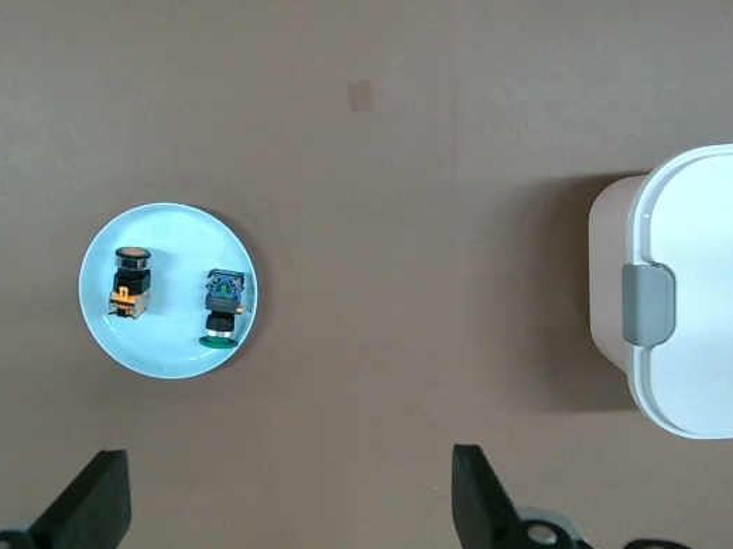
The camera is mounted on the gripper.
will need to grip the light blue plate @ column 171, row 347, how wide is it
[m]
Something like 0.188 m.
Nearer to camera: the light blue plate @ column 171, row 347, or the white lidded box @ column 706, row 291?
The white lidded box, I think.
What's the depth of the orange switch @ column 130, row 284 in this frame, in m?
Approximately 0.546 m.
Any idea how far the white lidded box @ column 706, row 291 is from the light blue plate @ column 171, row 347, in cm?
About 49.8 cm.
